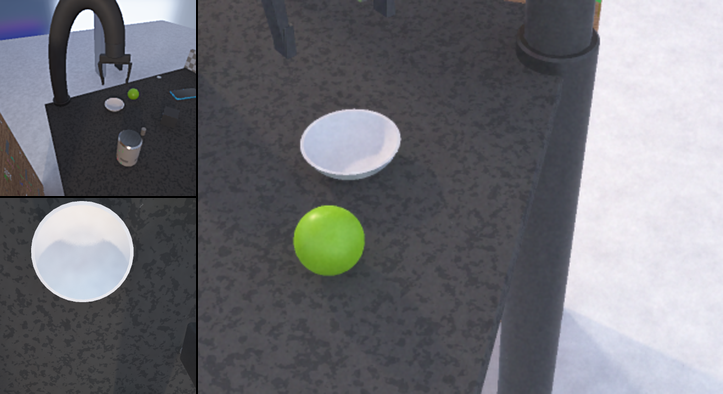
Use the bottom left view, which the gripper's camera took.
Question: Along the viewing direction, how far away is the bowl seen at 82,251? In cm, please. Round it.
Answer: 21

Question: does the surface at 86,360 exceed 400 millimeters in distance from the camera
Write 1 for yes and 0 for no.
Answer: 0

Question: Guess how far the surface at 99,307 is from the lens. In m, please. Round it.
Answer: 0.24

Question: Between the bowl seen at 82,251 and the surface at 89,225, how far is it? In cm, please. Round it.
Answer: 3

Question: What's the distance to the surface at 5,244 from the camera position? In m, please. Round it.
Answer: 0.20

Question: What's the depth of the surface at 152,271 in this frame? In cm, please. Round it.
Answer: 23

